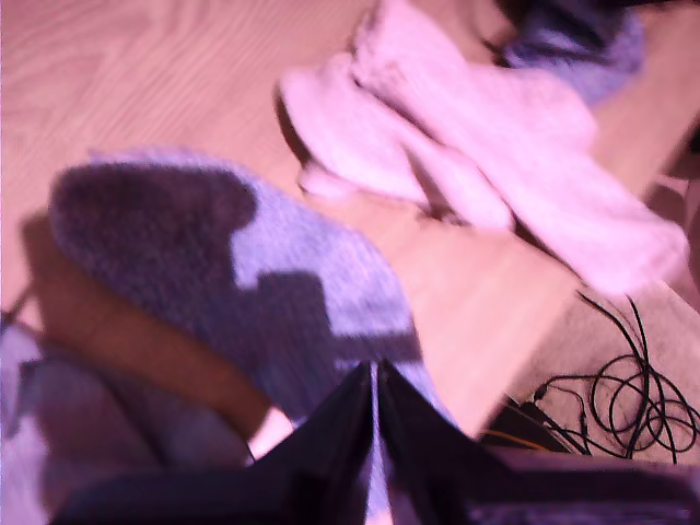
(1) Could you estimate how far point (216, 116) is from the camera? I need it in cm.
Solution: The image puts point (216, 116) at a depth of 26.3 cm.
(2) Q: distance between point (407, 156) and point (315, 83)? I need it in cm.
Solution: The actual distance between point (407, 156) and point (315, 83) is close to 5.5 cm.
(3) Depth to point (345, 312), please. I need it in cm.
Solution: Measured from the camera, point (345, 312) is 23.7 cm away.
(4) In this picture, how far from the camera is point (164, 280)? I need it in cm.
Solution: The distance from the camera to point (164, 280) is 22.4 cm.
